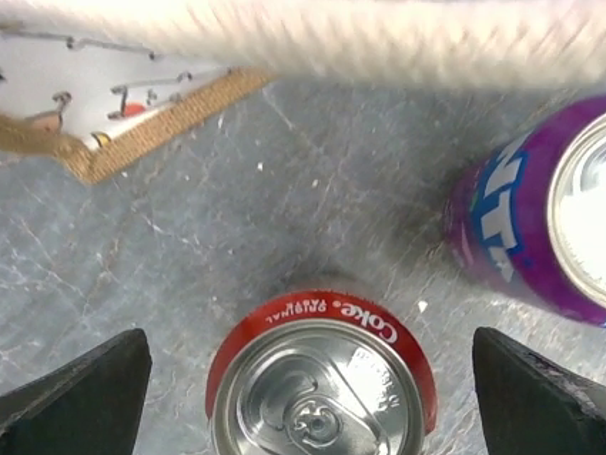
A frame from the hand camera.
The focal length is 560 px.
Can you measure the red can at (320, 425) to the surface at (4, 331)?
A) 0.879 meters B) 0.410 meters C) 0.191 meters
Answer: C
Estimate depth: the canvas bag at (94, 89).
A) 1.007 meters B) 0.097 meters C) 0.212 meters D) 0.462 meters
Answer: C
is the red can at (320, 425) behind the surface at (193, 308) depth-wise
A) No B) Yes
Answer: A
